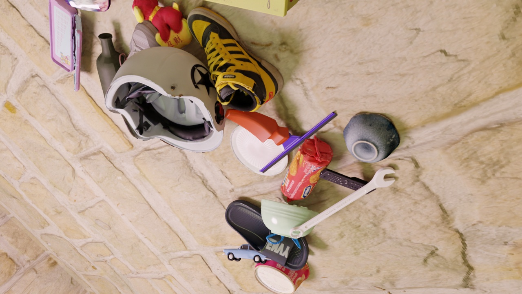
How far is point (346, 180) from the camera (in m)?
0.794
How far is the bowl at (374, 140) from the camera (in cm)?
73.3
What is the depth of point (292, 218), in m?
0.882
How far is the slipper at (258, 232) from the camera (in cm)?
102.2
